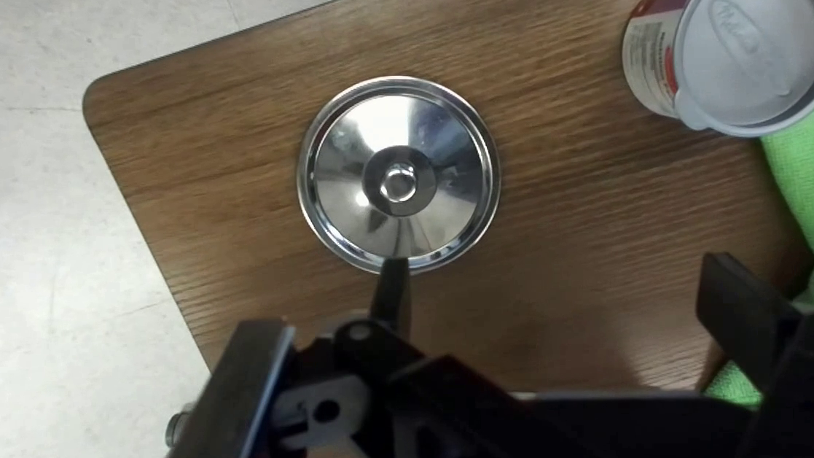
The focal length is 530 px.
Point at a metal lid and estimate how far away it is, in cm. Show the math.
Position in the image: (396, 158)
Edges: (296, 175), (499, 175)
Size in the image = 499 − 296 = 203 px
Actual size ≈ 10.1 cm
Distance = focal length × actual size / size in the image = 530 × 10.1 / 203 = 26.4 cm
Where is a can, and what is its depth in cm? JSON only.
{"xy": [737, 38], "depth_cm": 19.4}
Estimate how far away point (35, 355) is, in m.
1.142
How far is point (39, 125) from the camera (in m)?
1.019
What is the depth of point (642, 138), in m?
0.267
